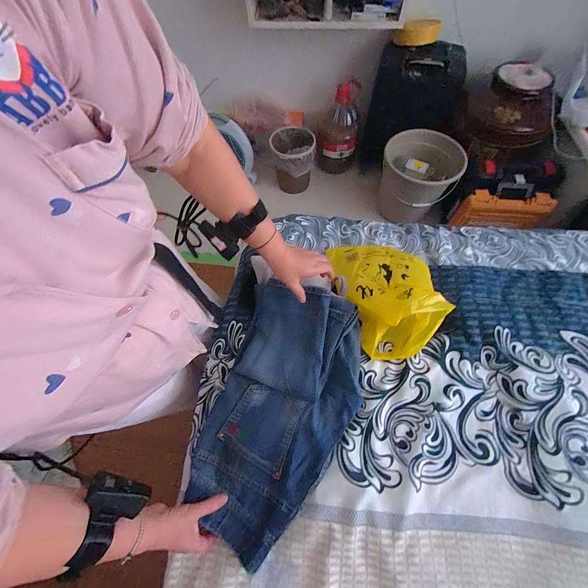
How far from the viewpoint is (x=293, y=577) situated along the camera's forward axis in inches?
16.98

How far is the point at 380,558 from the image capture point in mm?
431

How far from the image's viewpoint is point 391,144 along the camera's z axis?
142.6 cm

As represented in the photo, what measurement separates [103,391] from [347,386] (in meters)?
0.386

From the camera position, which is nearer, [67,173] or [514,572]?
[67,173]

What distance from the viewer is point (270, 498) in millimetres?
458

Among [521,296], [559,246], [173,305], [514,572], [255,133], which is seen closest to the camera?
[173,305]

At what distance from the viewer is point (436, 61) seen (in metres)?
1.139

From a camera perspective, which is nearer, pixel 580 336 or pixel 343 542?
pixel 343 542

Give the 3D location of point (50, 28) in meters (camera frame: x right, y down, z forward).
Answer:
(-0.127, -0.138, 0.136)

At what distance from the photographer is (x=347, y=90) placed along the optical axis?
137.2cm

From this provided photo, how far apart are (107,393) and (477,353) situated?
0.663 meters

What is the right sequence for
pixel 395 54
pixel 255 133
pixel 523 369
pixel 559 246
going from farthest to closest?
1. pixel 255 133
2. pixel 395 54
3. pixel 559 246
4. pixel 523 369

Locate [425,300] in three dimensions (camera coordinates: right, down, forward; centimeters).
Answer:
(24.2, 1.2, 48.0)

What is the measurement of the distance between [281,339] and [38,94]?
1.558 feet

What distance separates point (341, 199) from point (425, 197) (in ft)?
1.790

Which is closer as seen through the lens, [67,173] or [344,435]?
[67,173]

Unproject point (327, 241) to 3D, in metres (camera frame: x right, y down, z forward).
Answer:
(0.092, -0.143, 0.714)

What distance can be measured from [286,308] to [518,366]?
0.493 m

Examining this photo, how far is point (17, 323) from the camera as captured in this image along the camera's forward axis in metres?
0.155

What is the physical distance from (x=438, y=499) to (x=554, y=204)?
53.74 inches

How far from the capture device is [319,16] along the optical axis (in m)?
1.098

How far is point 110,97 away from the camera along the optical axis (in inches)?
7.41
